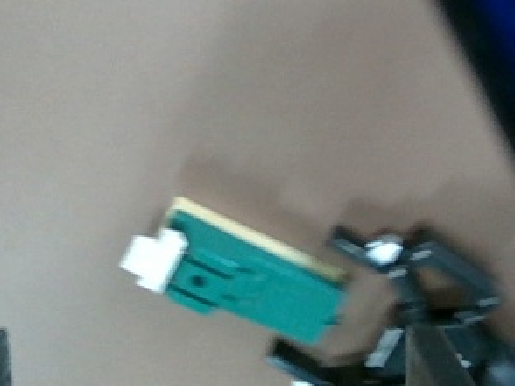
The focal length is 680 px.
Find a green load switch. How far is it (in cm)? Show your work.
Position in the image: (211, 262)
Edges: (155, 238), (335, 321)
Size in the image = √((335 − 155)² + (321 − 238)²) = 198 px
Real size ≈ 12.5 cm
Distance = focal length × real size ÷ size in the image = 680 × 12.5 ÷ 198 = 42.9 cm
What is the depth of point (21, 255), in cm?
44.5
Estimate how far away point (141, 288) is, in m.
0.450
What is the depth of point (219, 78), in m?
0.400
